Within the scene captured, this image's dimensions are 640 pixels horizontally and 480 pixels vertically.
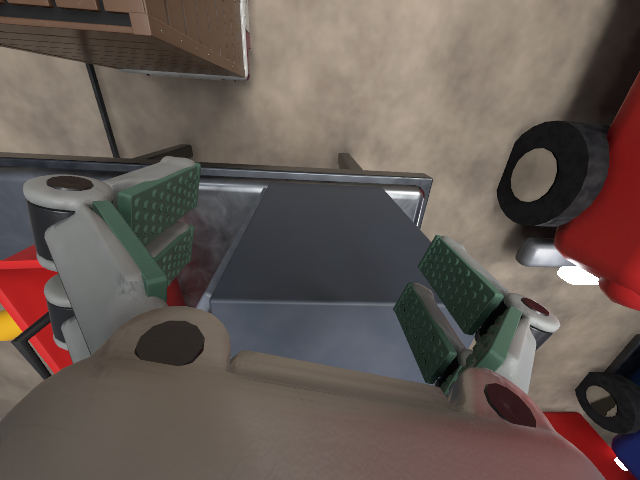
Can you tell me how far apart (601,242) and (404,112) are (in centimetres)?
97.2

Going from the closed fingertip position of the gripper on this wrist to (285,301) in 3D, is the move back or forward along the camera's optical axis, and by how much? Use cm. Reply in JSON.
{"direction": "forward", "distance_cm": 6.7}

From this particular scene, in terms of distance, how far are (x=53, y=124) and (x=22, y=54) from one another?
0.274m

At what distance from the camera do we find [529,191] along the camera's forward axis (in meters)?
1.237

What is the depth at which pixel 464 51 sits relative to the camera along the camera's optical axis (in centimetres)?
115.8

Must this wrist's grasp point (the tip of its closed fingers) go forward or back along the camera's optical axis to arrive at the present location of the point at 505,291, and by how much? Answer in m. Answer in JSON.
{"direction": "back", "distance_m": 0.036}

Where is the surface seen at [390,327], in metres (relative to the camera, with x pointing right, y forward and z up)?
(0.058, 0.211, -0.072)

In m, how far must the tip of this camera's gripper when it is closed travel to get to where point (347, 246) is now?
0.154

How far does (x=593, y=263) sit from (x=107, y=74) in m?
2.224

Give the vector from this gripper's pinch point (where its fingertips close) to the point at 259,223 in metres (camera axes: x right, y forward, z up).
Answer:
(-0.071, 0.190, 0.024)

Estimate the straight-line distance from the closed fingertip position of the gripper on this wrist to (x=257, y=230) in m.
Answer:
0.186

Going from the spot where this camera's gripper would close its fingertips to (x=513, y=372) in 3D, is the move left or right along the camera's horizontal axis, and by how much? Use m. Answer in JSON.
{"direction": "right", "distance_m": 0.048}

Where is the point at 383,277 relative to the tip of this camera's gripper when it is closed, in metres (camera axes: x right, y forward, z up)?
(0.061, 0.102, -0.030)

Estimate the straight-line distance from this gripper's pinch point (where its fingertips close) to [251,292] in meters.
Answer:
0.096

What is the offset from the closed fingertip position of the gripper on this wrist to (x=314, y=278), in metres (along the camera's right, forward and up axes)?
(-0.001, 0.094, -0.030)

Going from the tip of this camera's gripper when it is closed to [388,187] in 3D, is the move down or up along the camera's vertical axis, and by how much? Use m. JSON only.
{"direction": "up", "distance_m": 0.110}

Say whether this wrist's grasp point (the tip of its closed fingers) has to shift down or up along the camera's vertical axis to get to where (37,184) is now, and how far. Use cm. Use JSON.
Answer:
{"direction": "up", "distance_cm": 1.6}

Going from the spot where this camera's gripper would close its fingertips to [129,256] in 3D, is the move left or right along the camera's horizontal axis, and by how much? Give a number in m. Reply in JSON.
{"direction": "left", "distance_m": 0.032}

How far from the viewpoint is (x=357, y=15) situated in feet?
3.564

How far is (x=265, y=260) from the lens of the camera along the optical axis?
24.4 cm
